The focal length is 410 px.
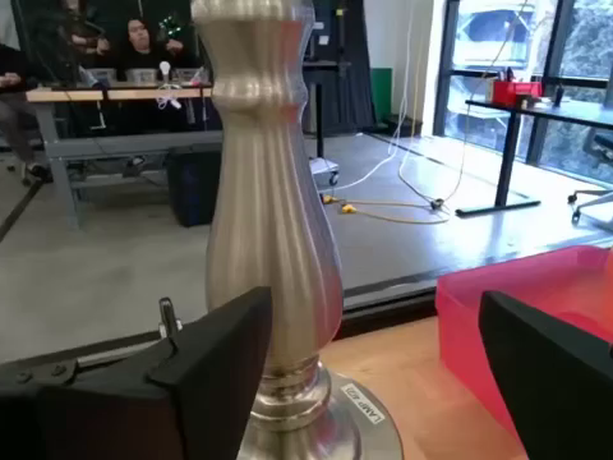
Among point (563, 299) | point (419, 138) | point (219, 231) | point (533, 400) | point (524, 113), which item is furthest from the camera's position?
point (419, 138)

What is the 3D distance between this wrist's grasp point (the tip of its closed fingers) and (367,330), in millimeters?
266

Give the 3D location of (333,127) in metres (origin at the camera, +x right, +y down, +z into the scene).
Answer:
(0.336, -1.222, 4.927)

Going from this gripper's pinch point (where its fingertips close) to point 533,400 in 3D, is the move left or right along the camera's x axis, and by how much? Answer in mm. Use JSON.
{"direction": "right", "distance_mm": 27}

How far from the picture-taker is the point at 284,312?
166mm

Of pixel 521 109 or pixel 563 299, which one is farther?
pixel 521 109

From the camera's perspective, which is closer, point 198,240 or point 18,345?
point 18,345

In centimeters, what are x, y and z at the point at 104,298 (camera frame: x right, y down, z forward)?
(-92.8, 31.6, 196.4)

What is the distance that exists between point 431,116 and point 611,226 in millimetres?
2618

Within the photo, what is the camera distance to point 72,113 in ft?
8.387

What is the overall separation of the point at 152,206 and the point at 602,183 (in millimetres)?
3514

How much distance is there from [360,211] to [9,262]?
207.9cm

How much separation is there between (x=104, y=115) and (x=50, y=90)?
0.291 meters

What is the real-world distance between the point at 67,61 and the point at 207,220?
145.5cm

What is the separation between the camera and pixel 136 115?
2638mm

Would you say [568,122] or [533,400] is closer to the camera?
[533,400]

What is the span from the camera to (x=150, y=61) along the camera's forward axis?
9.224 ft

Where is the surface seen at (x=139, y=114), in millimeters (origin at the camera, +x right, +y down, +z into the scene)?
(-1027, -716, 2641)

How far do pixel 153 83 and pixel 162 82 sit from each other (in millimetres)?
55

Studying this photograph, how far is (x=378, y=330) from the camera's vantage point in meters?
0.364

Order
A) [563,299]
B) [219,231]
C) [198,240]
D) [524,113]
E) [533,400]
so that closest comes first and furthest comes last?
1. [533,400]
2. [219,231]
3. [563,299]
4. [524,113]
5. [198,240]

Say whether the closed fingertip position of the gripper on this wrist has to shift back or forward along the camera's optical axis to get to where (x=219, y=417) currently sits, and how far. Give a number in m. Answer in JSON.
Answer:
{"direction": "back", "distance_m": 0.034}

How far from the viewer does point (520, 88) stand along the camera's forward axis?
7.682ft

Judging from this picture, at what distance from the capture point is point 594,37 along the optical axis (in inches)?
128.17

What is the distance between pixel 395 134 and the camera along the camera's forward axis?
499.2 cm

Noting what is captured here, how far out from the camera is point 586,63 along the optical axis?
3.352m

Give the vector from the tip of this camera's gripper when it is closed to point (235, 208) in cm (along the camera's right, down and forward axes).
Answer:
(-4.5, -2.8, 5.2)
